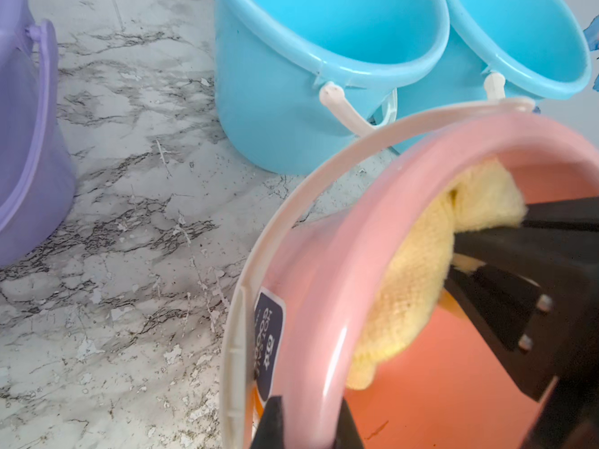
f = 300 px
Operator: Do you think the surface at [185, 430] or the surface at [497, 315] is closer to the camera?
Robot: The surface at [497, 315].
Operator: How far do you reckon the surface at [497, 315] is from the surface at [471, 120]?
Robot: 80 mm.
Operator: The surface at [8, 181] vs the surface at [469, 227]: is the first one nearer the camera? Yes or no?
Robot: No.
Operator: what is distance of the surface at [471, 120] to the camera
Robot: 94 mm.
Operator: Tell me the distance from the viewpoint to the surface at [184, 101].
Robot: 368 mm.
Operator: Checking: how far is the surface at [460, 279] from my camera right now?
Robot: 141 mm.
Operator: Determine the distance from the surface at [184, 101] to the surface at [469, 227].
Robot: 352 mm.
Operator: What's the length of the vector from the surface at [460, 279] to the surface at [185, 430]?
Robot: 248 mm.
